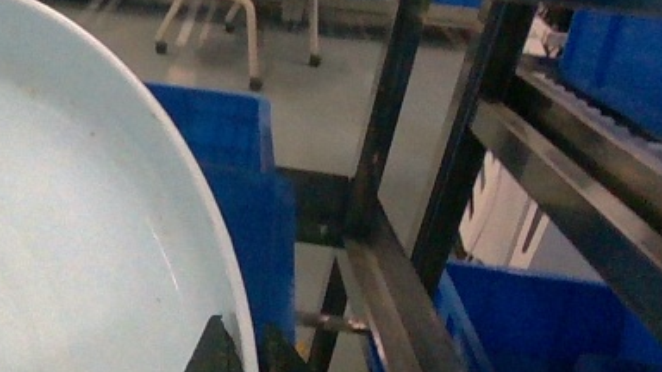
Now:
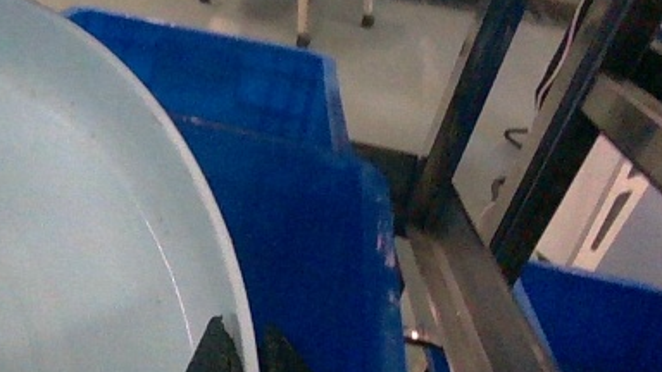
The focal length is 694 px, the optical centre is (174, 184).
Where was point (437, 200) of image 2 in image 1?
[366, 214]
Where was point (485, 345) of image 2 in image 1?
[403, 326]
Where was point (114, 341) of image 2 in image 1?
moved
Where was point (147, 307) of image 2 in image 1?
moved
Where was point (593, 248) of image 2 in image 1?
[523, 252]
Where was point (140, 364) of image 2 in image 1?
moved
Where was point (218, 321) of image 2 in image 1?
on the gripper
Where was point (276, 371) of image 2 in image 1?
on the gripper
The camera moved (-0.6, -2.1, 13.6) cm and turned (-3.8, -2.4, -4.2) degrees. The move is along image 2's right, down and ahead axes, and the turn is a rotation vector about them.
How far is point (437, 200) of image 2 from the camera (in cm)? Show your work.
In image 1: (366, 214)
Lens distortion: small
Corrected for the turn = (366, 214) rotated by (3.8, 2.4, 4.2) degrees = (396, 183)
Disparity in x = 396 - 437 = -41 px
Pixels from centre = 396 - 174 = 222 px
Depth = (focal length * move right - pixels from centre * move ahead) / disparity = (694 * (-0.6) - 222 * 13.6) / (-41) = (-416.4 - 3019.2) / (-41) = -3435.6 / (-41) = 83.8 cm
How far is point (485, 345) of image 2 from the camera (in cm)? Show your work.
In image 1: (403, 326)
Lens distortion: small
Corrected for the turn = (403, 326) rotated by (3.8, 2.4, 4.2) degrees = (423, 298)
Disparity in x = 423 - 485 = -62 px
Pixels from centre = 423 - 174 = 249 px
Depth = (focal length * move right - pixels from centre * move ahead) / disparity = (694 * (-0.6) - 249 * 13.6) / (-62) = (-416.4 - 3386.4) / (-62) = -3802.8 / (-62) = 61.3 cm
